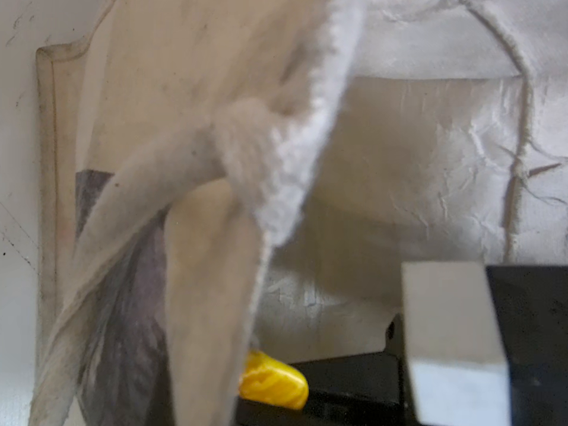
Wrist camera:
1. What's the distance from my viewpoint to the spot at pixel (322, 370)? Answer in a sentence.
The depth of the spot at pixel (322, 370) is 18.1 cm.
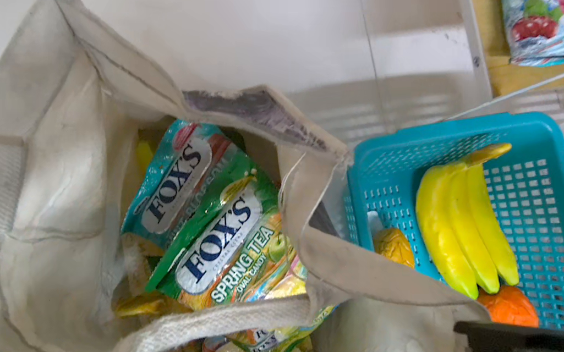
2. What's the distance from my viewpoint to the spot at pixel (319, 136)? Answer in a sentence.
The depth of the spot at pixel (319, 136) is 17.9 cm.
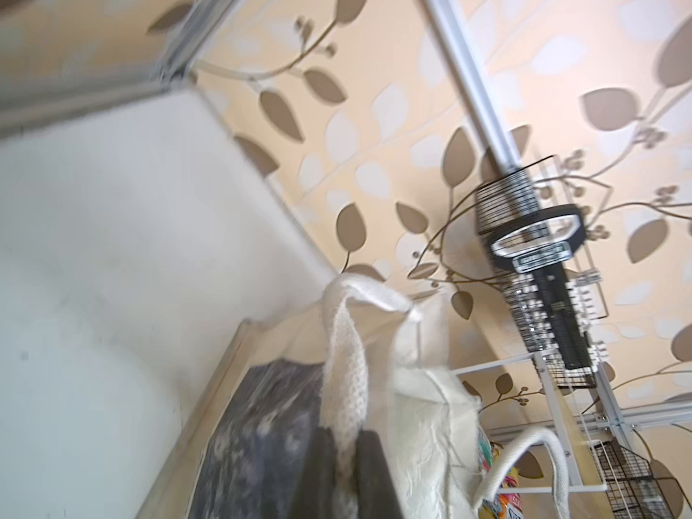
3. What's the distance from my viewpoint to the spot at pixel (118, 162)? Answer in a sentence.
The depth of the spot at pixel (118, 162) is 42.2 cm.
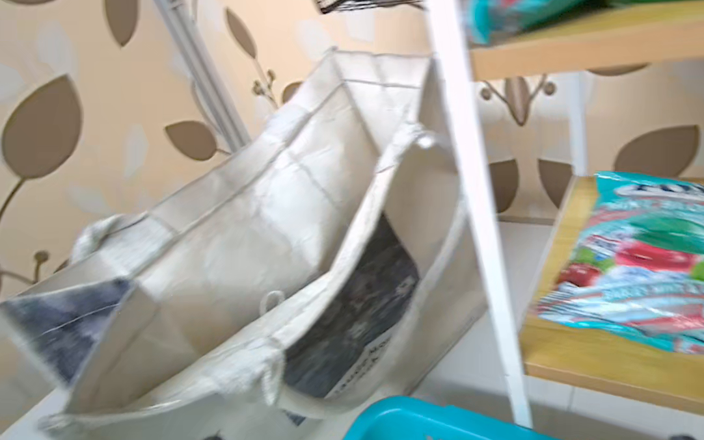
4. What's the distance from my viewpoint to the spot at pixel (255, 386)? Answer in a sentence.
The depth of the spot at pixel (255, 386) is 29.2 cm.
